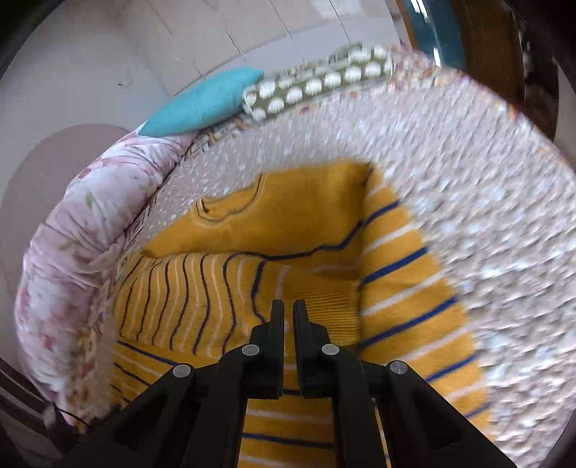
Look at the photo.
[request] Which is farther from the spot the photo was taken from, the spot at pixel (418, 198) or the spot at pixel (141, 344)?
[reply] the spot at pixel (141, 344)
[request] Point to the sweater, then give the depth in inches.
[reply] (396, 288), 5.6 inches
